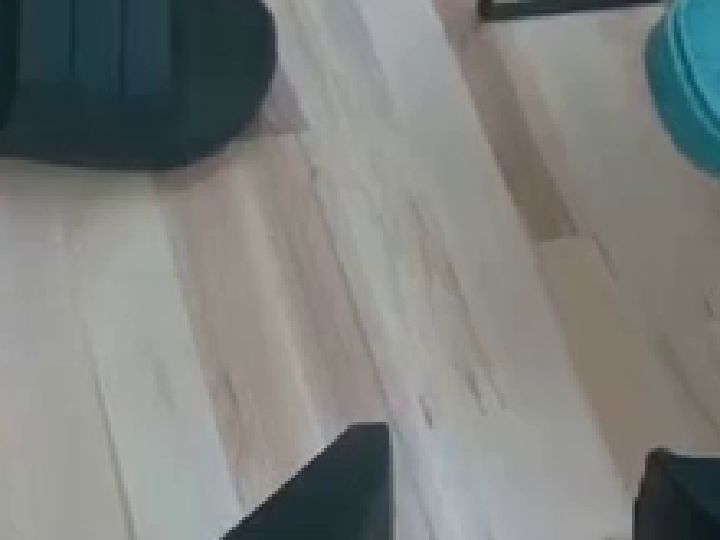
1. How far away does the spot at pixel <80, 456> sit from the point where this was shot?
About 17.7 inches
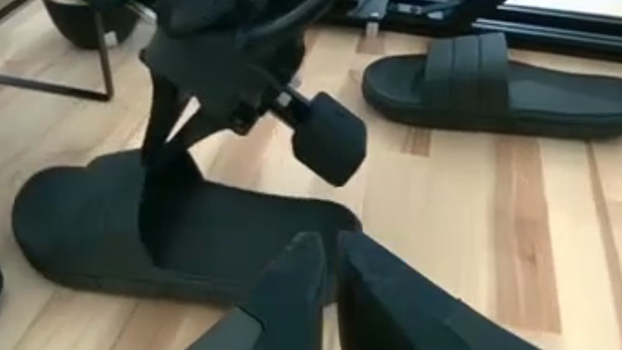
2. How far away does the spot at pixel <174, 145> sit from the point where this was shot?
About 13.5 inches
